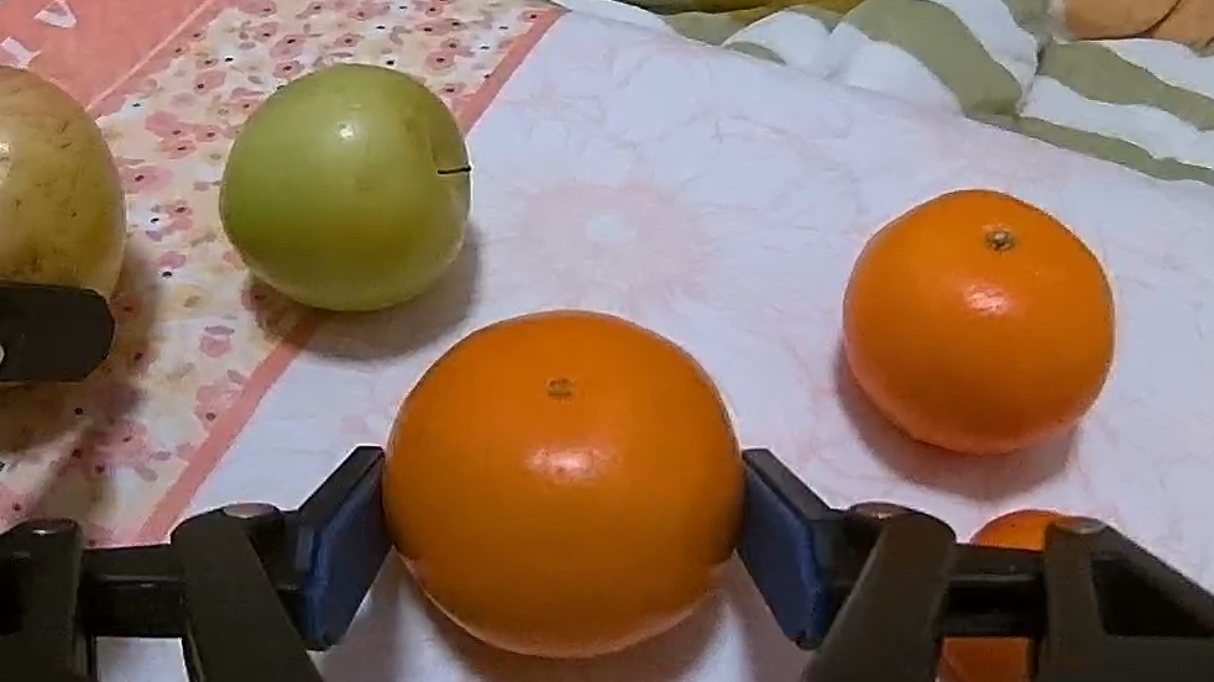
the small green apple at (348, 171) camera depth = 7.0in.
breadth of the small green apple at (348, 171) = 2.1in.
